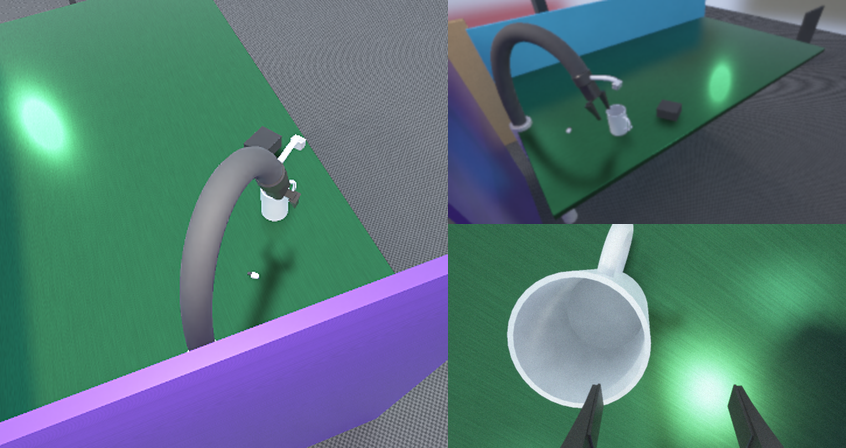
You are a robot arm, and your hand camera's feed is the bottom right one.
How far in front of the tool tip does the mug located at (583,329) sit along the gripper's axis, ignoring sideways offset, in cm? approx. 10.4cm
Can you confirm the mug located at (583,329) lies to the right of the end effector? no
